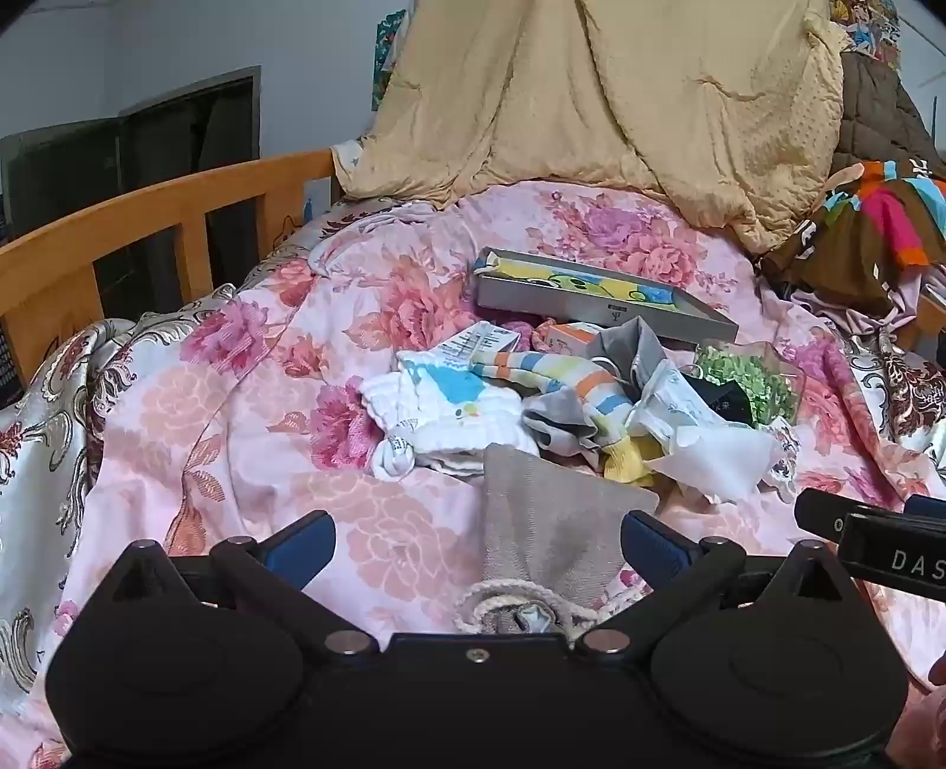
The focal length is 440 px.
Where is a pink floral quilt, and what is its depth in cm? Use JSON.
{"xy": [254, 430], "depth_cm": 27.2}
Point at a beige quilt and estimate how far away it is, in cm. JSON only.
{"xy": [701, 105], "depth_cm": 82.8}
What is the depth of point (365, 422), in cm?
31.4
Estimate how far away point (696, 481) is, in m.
0.282
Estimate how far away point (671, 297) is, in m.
0.711
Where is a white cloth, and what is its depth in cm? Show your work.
Location: (438, 414)
Opposite edges: (377, 422), (521, 401)
Size in the image = √((521 - 377)² + (422 - 401)²) = 146 px
Real size ≈ 10.6 cm
Distance from the camera = focal length · real size / size in the image = 440 · 10.6 / 146 = 31.9 cm
